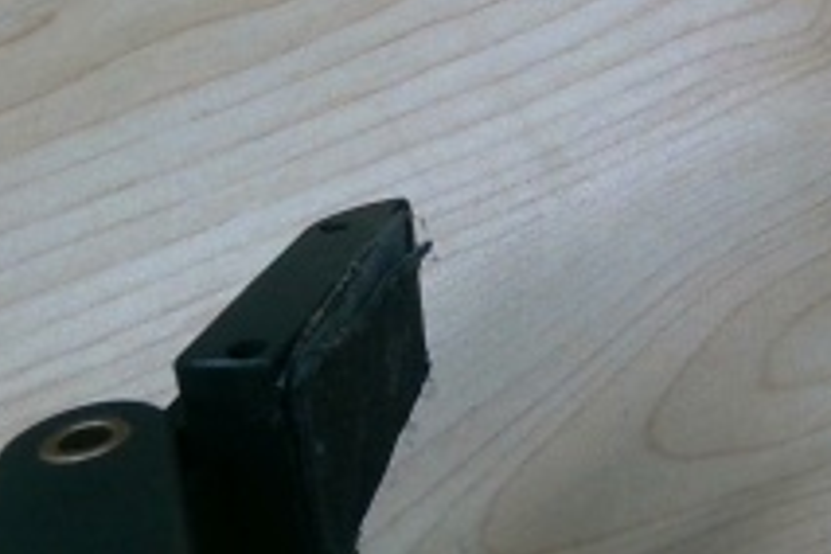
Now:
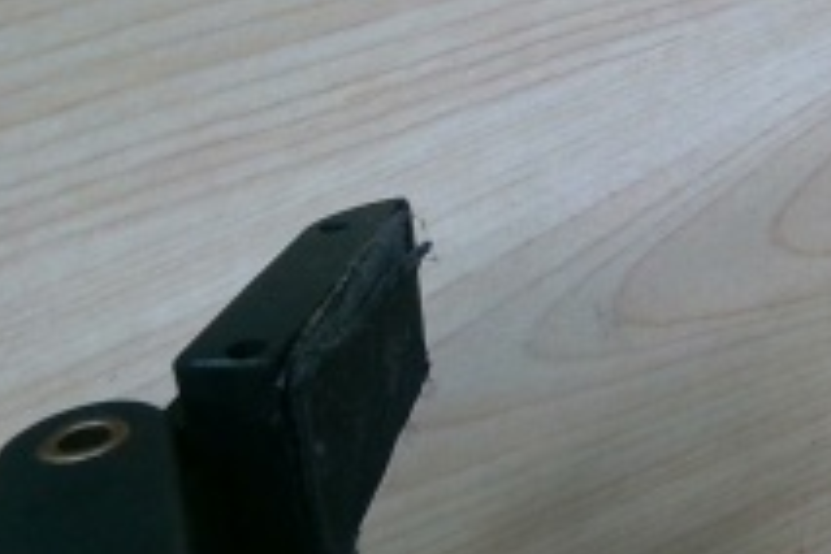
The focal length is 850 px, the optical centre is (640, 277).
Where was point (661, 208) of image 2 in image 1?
[530, 417]
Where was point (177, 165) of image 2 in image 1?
[10, 418]
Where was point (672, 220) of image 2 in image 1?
[543, 429]
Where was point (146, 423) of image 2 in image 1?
on the gripper
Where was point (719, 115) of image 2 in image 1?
[588, 302]
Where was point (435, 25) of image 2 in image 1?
[283, 227]
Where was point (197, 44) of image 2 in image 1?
[29, 274]
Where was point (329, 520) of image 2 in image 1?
on the gripper
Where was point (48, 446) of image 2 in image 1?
on the gripper
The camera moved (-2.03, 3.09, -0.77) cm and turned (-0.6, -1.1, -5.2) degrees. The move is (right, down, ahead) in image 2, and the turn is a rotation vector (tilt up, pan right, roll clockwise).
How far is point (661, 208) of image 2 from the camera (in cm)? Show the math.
Same point in image 1: (530, 417)
Lens distortion: small
Corrected for the turn = (530, 417) rotated by (0.6, 1.1, 5.2) degrees = (535, 398)
Disparity in y = 398 - 208 = 190 px
Pixels from centre = 398 - 277 = 121 px
Depth = (focal length * move down - pixels from centre * move ahead) / disparity = (850 * 3.09 - 121 * (-0.77)) / 190 = (2626.5 - (-93.17)) / 190 = 2719.67 / 190 = 14.3 cm
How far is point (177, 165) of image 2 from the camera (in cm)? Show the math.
Same point in image 1: (10, 418)
Lens distortion: small
Corrected for the turn = (10, 418) rotated by (0.6, 1.1, 5.2) degrees = (26, 351)
Disparity in y = 351 - 165 = 186 px
Pixels from centre = 351 - 277 = 74 px
Depth = (focal length * move down - pixels from centre * move ahead) / disparity = (850 * 3.09 - 74 * (-0.77)) / 186 = (2626.5 - (-56.98)) / 186 = 2683.48 / 186 = 14.4 cm
